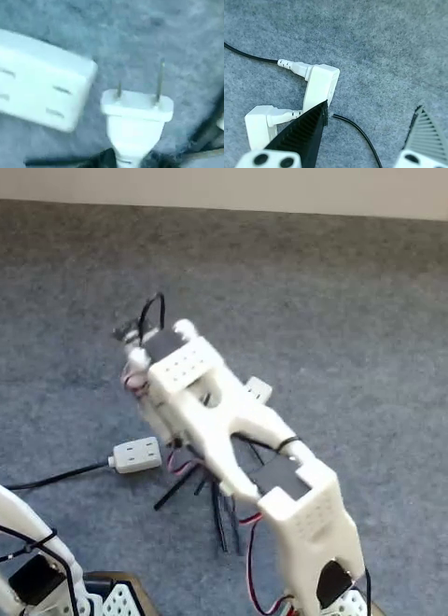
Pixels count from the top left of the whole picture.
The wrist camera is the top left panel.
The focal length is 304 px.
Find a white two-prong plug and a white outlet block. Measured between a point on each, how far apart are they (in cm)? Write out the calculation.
White two-prong plug: at (133, 121), depth ≈ 11.0 cm
White outlet block: at (21, 78), depth ≈ 11.5 cm
Gap across the image ≈ 4.5 cm
Depth gap = 11.5 − 11.0 = 0.5 cm
Total distance = √(gap across the image² + depth gap²) = √(4.5² + 0.5²) = 4.5 cm
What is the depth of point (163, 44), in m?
0.129
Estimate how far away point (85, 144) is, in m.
0.160
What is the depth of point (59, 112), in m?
0.123
